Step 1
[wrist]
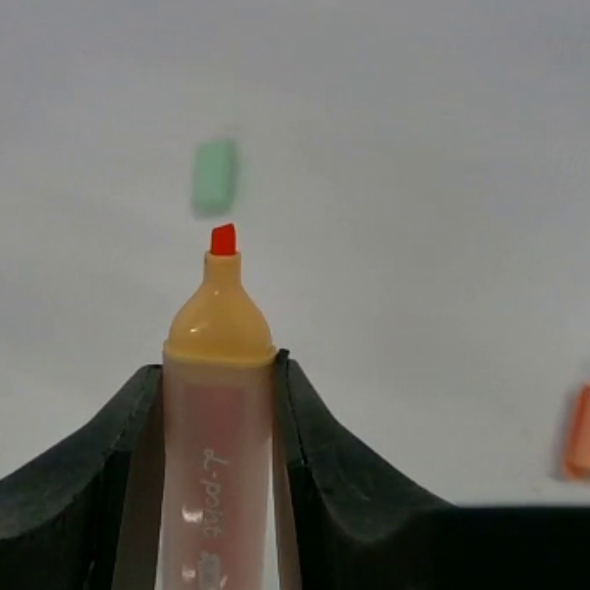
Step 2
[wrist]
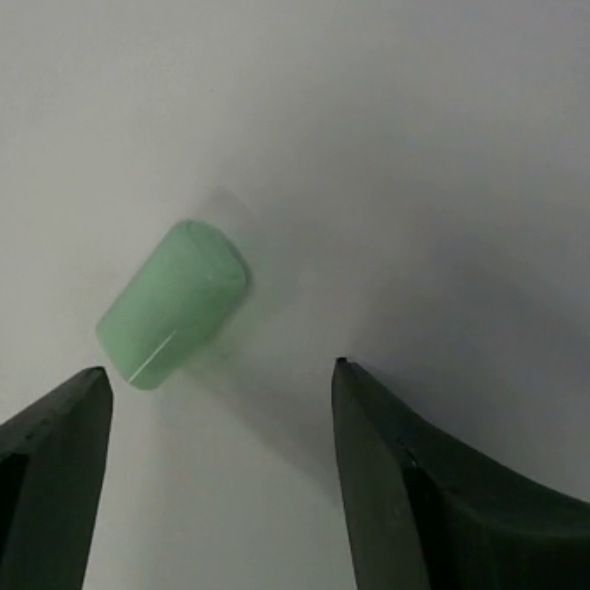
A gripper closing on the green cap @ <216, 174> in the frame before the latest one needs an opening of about 2.7 cm.
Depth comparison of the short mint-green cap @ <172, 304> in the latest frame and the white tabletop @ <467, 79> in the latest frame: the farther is the short mint-green cap.
